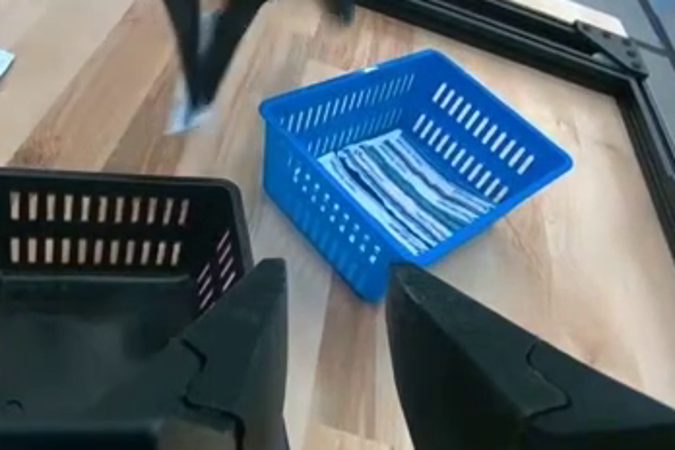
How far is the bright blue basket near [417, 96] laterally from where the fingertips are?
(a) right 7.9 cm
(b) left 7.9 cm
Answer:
a
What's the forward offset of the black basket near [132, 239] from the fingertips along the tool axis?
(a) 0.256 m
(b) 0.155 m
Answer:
b
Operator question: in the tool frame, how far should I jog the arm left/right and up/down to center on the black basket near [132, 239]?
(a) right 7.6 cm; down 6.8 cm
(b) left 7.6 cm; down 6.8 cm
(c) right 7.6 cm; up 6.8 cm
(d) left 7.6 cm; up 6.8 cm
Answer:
b
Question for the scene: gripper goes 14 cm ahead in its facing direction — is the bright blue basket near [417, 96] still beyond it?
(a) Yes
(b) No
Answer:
a
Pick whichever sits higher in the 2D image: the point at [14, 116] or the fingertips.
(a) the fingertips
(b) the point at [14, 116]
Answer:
b
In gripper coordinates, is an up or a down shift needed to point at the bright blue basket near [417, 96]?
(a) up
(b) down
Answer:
b
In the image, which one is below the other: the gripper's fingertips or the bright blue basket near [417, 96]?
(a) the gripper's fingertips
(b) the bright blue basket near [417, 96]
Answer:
a
